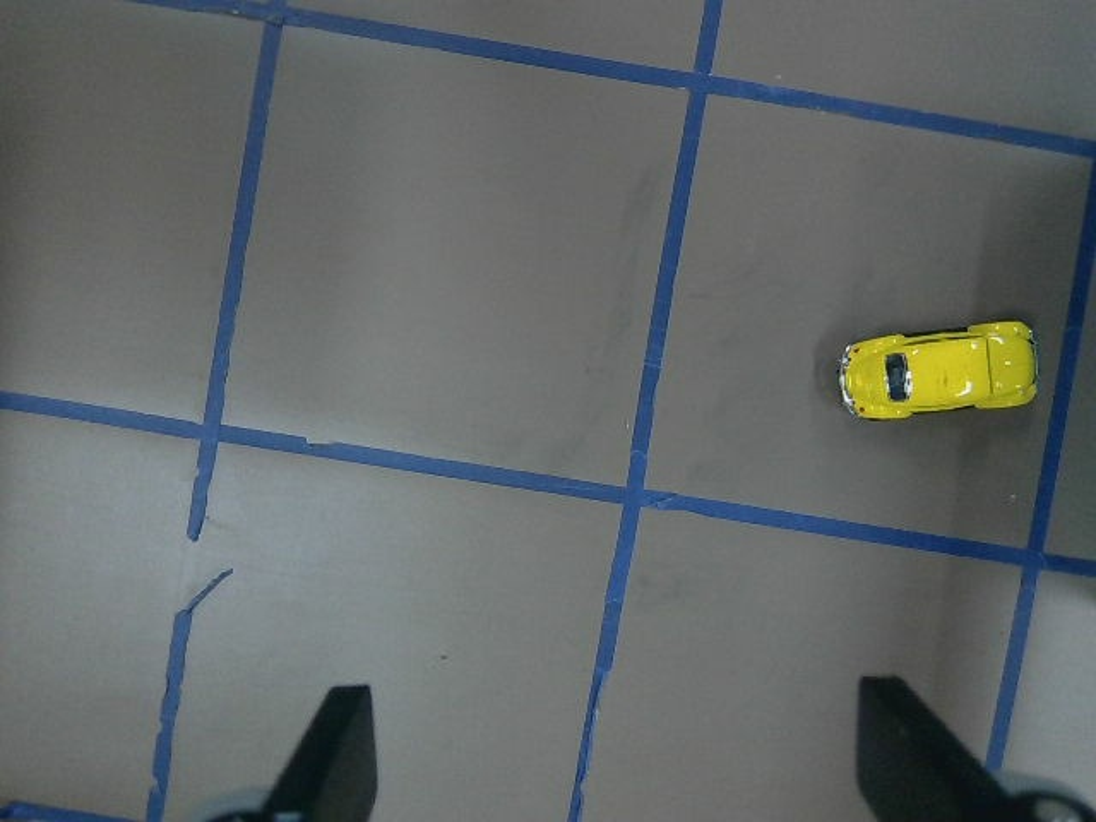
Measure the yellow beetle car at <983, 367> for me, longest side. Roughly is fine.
roughly 105 millimetres
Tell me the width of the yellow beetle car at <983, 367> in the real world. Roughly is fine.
roughly 44 millimetres
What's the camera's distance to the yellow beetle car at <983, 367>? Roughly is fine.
roughly 427 millimetres
